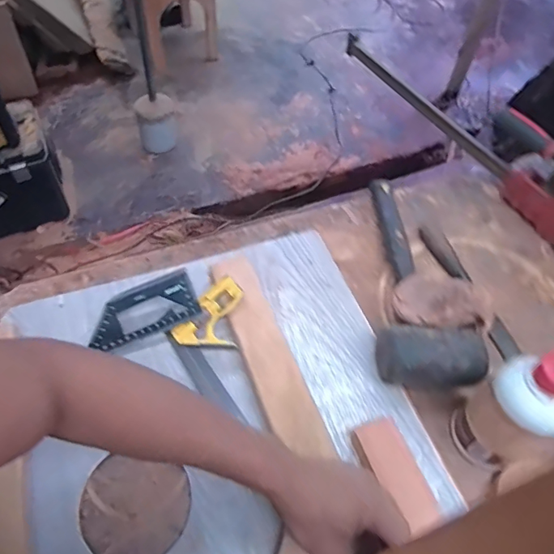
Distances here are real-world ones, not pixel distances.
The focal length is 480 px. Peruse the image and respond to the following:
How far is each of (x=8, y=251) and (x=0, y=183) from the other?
1.033 feet

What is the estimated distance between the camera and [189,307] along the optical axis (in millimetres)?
616

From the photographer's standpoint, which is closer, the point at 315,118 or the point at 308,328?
the point at 308,328

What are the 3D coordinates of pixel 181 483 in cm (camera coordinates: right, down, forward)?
(-10.5, 22.1, 53.5)

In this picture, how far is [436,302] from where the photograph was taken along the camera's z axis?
62.6cm

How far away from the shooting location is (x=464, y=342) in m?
0.592

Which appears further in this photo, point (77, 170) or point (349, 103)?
point (349, 103)

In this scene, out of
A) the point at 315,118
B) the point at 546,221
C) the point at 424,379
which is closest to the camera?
the point at 424,379

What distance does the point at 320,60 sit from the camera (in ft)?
8.465

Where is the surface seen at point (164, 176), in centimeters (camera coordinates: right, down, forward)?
(-49.2, -44.6, 201.5)

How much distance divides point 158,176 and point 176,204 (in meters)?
0.175

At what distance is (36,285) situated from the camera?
0.667 metres

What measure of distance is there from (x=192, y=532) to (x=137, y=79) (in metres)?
2.368

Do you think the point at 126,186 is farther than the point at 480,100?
No

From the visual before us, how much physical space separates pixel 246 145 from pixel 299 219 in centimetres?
149.7

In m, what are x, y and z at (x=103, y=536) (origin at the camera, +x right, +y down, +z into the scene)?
(-0.182, 0.266, 0.509)

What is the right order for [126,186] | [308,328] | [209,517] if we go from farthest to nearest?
[126,186] > [308,328] > [209,517]

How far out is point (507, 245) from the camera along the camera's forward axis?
2.493 feet

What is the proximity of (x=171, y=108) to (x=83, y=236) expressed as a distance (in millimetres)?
675

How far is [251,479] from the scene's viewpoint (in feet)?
1.438

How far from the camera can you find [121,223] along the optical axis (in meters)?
1.935

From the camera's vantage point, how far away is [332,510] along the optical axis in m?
0.436

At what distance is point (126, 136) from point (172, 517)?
6.513 ft
